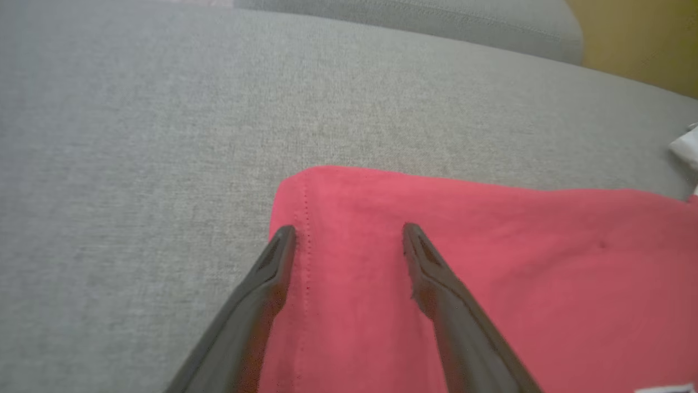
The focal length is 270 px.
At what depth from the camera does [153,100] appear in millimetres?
140

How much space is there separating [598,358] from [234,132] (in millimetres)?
188

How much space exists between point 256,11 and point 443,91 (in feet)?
0.530

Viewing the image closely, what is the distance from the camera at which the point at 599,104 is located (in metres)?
0.225

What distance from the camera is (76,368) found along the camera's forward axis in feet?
0.255

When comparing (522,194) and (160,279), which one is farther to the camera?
(522,194)

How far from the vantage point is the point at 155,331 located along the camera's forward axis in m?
0.087

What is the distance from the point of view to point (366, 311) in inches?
3.74

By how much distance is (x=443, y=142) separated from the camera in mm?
157

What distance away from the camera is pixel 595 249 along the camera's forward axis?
0.126m

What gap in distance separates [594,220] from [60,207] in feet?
0.781

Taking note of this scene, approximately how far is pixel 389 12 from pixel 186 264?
1.278 ft

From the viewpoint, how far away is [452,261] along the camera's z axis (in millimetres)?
110

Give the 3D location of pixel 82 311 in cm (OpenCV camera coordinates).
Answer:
(-9.1, 3.9, 8.6)

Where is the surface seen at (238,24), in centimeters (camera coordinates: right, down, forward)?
(-8.1, -12.6, 19.9)

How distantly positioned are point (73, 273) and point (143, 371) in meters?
0.045

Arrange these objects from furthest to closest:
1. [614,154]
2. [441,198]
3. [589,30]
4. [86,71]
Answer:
1. [589,30]
2. [614,154]
3. [86,71]
4. [441,198]

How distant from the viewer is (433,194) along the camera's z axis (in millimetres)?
119

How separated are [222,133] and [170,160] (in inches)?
1.08

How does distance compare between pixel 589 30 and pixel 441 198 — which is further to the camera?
pixel 589 30

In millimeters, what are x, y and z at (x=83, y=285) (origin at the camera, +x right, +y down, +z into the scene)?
(-94, 31, 90)

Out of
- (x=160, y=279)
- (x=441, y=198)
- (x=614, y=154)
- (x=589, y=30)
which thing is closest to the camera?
(x=160, y=279)

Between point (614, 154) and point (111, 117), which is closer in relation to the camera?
point (111, 117)
